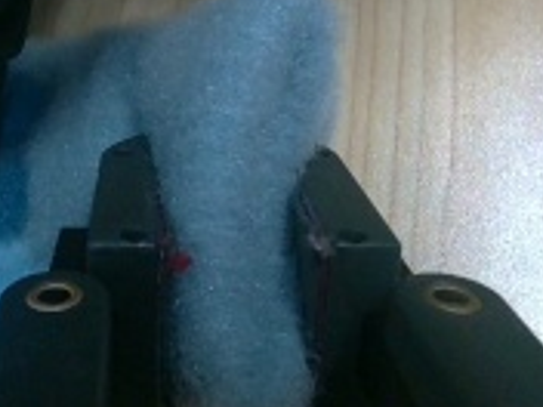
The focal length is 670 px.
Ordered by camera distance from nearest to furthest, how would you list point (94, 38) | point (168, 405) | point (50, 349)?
point (50, 349) → point (168, 405) → point (94, 38)

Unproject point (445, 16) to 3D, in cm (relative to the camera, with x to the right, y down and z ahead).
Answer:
(3.2, -3.5, 13.1)

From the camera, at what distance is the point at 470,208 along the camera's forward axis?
0.388 feet

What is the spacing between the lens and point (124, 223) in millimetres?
75

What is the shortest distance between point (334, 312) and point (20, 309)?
3.4 centimetres

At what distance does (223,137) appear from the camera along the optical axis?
8.7 centimetres

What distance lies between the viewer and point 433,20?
131 mm

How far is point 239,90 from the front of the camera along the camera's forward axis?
3.52 inches

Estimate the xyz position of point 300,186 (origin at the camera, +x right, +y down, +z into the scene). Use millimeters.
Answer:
(3, -2, 89)

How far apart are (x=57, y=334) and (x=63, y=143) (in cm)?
4.0

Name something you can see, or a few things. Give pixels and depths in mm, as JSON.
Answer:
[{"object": "blue glove", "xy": [239, 266], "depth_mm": 82}]

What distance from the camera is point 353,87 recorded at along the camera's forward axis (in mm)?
127

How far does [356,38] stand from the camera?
130 millimetres

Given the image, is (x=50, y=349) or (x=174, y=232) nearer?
(x=50, y=349)

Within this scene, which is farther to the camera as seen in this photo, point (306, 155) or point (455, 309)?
point (306, 155)

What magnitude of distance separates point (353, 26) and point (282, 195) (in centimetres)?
5.7

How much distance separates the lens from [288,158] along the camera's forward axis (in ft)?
0.29
